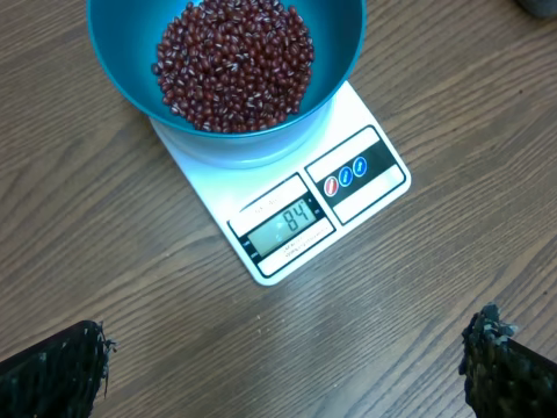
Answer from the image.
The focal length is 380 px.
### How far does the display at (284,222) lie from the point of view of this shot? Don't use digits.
Two hundred ninety-two millimetres

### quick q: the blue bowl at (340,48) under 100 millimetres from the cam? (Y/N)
N

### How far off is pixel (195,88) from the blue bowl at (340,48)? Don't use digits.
One hundred six millimetres

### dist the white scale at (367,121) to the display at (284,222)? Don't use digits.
One hundred six millimetres

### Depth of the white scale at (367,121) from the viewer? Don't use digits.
Three hundred four millimetres

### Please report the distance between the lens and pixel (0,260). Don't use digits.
Two hundred ninety-seven millimetres

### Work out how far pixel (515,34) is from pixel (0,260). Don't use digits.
Four hundred eighty-nine millimetres

